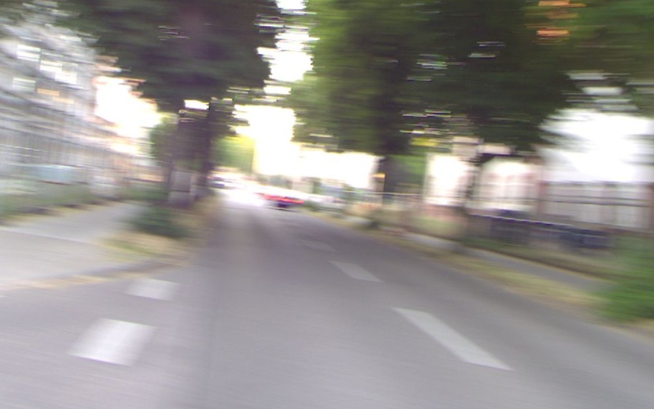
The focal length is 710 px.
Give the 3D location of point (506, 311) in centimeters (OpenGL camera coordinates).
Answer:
(288, -168, -1243)

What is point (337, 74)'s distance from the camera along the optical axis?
2954 cm

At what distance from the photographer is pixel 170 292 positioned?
954 centimetres

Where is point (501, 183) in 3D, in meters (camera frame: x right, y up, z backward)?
(12.37, 1.55, -54.57)

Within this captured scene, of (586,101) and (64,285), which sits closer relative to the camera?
(64,285)

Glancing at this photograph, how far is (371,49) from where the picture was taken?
28.8 metres

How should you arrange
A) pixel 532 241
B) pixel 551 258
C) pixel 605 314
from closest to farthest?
pixel 605 314 < pixel 551 258 < pixel 532 241

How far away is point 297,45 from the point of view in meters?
36.8

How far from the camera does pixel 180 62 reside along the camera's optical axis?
577 inches

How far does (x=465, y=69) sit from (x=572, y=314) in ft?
32.8

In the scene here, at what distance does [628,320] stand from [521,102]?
10.2 m

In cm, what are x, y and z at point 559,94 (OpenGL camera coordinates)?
(606, 286, -2012)

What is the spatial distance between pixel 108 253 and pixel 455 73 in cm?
1300

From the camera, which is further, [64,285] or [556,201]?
[556,201]

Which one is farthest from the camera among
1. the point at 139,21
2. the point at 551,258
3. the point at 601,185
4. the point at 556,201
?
the point at 556,201

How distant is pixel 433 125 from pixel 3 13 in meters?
20.6

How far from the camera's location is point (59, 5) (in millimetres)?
14172

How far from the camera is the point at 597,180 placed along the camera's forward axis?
48924 millimetres

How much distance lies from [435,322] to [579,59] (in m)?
12.6

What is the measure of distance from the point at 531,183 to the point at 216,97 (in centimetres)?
3627

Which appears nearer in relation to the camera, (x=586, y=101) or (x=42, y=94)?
(x=586, y=101)

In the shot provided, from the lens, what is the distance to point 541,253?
27484 mm

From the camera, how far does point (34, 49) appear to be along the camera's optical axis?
44492 mm
